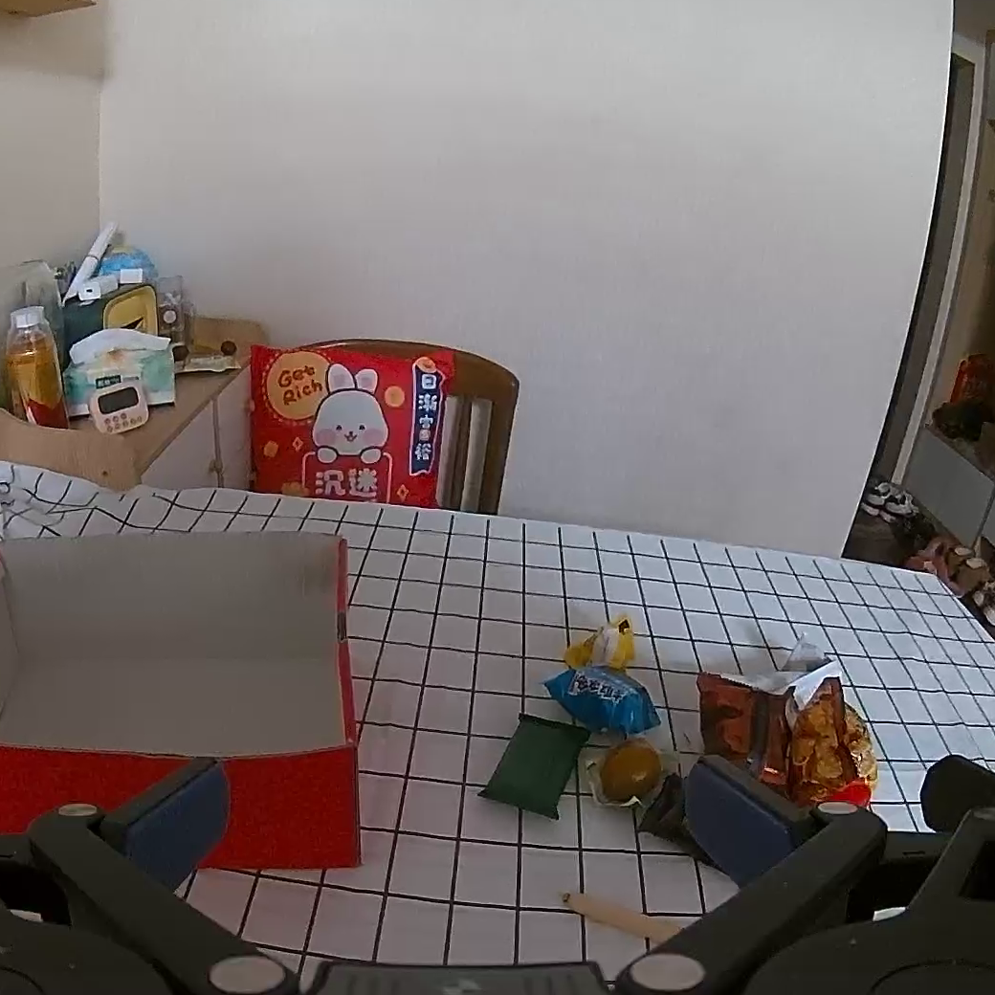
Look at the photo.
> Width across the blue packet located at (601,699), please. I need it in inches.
1.8 in
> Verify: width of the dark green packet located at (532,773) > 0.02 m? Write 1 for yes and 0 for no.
1
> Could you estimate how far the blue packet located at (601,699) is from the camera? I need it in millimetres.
478 mm
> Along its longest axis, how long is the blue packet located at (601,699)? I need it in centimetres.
7.7 cm
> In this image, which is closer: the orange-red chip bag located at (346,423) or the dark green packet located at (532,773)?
the dark green packet
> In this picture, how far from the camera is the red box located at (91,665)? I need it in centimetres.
51.0 cm
